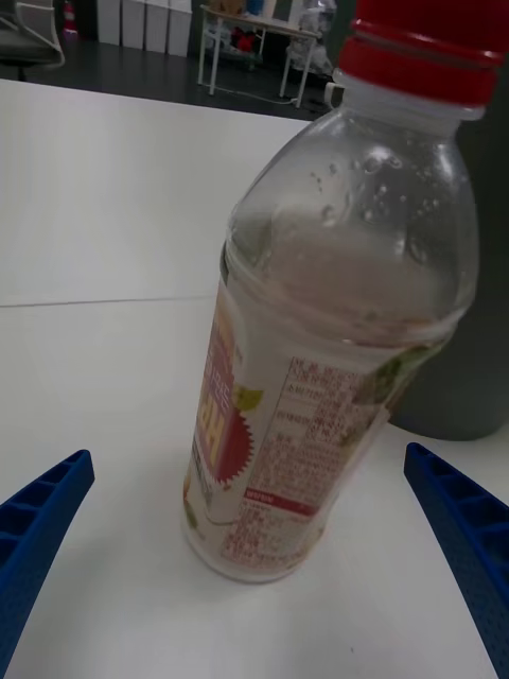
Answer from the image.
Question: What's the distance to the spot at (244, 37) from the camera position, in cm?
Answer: About 422.3 cm.

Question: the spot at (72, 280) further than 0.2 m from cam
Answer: yes

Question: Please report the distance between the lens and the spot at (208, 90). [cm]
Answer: Around 389.7 cm.

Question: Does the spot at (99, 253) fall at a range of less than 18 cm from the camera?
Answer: no

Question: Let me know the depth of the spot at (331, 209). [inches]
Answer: Looks like 3.4 in.

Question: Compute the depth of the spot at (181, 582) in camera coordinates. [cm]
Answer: Looks like 17.6 cm.

